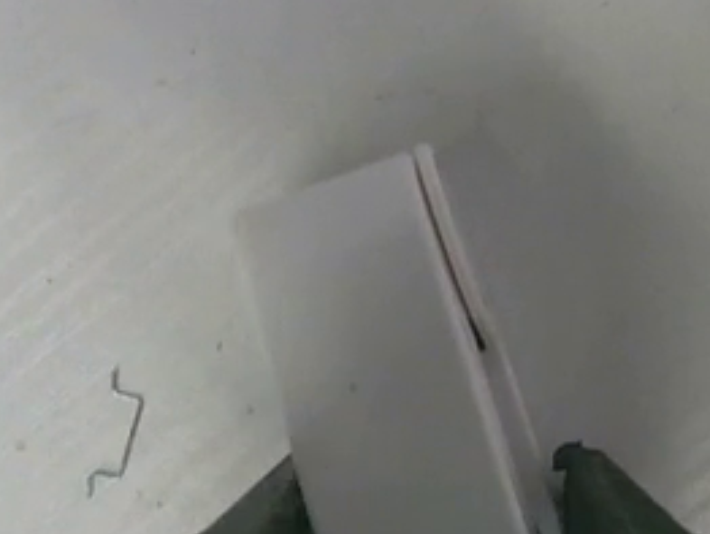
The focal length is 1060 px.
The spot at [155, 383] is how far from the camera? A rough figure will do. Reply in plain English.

Somewhere near 16 cm.

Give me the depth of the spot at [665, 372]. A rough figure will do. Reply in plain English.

I'd say 15 cm.

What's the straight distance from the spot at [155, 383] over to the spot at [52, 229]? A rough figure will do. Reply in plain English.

Around 3 cm, point to point.

